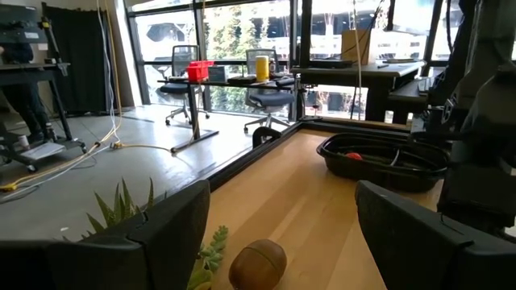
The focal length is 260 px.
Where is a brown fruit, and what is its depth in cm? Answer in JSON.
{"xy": [258, 264], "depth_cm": 25.9}
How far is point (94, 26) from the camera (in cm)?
338.1
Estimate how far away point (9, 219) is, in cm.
165.9
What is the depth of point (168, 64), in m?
3.865
